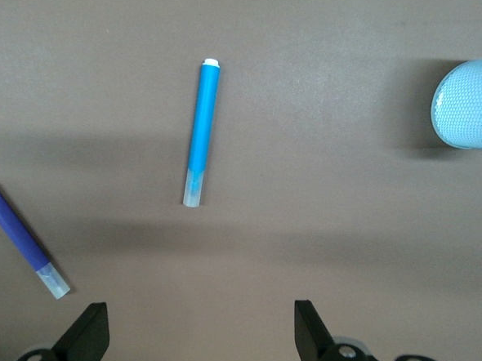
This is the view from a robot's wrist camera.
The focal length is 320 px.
[request] The light blue cup would end up on which side, right or left, if the picture were turned through 360°?
A: right B: left
[reply] A
[request] If the gripper sweeps from the far right of the camera view to the far left, does it pass the light blue cup before or after passing its current position?
A: before B: after
[reply] A
